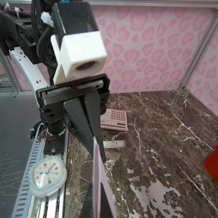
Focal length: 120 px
> Which side would I find the white glue stick at (114, 144) on relative to my fingers, left or right?
A: right
B: left
A
> Which side would I find the pink calculator at (114, 119) on relative to my fingers, left or right?
A: right
B: left
A
> How far does the letter at (98, 170) lie from the point of view of this shot?
A: 0.06m
B: 0.10m
B
> What's the forward offset of the pink calculator at (114, 119) from the fingertips along the tool axis?
A: 0.39m
B: 0.60m
A
